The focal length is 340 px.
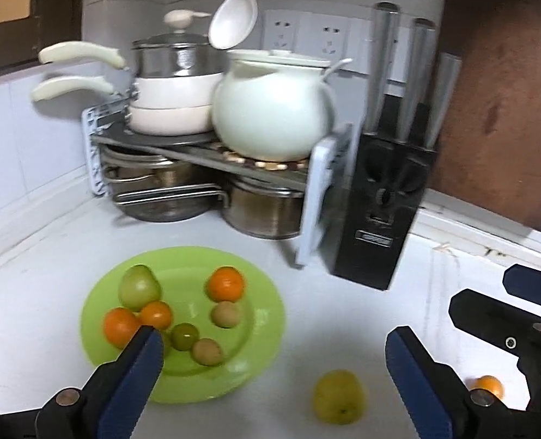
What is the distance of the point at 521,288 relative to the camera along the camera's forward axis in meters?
0.15

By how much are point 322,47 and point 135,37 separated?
0.32 m

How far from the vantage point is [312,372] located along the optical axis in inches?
11.95

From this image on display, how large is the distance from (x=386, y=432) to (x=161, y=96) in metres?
0.48

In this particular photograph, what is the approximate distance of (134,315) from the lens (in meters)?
0.30

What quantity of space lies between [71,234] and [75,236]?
1.3 cm

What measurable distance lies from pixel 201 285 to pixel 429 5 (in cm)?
51.0

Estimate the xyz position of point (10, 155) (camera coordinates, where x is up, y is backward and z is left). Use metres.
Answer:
(0.104, -0.386, 0.390)

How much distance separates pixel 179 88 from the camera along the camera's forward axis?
431mm

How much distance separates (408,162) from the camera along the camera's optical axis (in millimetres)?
308

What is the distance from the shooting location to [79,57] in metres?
0.37

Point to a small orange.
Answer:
[487, 384]

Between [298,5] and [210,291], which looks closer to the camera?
[210,291]

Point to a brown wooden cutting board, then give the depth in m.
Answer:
[518, 100], 0.365 m

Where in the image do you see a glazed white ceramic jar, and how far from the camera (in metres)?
(273,111), 0.356 metres

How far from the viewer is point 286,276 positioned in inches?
16.87

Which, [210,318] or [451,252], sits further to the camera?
[451,252]

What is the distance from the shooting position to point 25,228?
429 mm

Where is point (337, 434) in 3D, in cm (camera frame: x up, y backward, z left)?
(-18.7, -24.5, -5.8)

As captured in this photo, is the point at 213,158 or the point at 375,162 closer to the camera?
the point at 375,162
